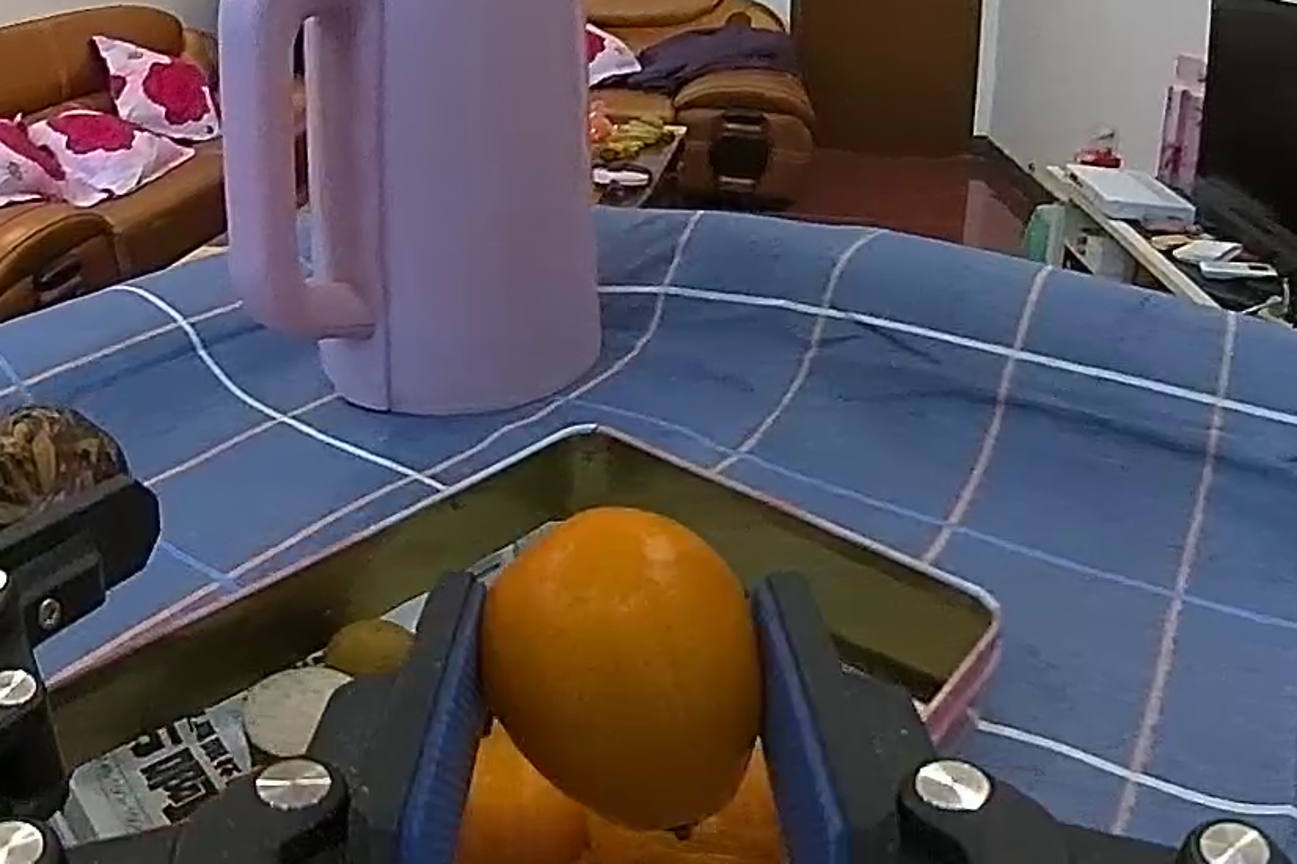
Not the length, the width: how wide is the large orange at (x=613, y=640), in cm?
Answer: 3.1 cm or so.
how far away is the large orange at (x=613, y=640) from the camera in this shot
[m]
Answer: About 0.101 m from the camera.
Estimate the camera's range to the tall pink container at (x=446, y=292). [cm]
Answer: I'd say 40.0 cm.
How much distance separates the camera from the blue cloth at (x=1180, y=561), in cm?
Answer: The camera is 29.5 cm from the blue cloth at (x=1180, y=561).
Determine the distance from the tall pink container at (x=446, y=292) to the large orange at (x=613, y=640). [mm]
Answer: They're about 311 mm apart.
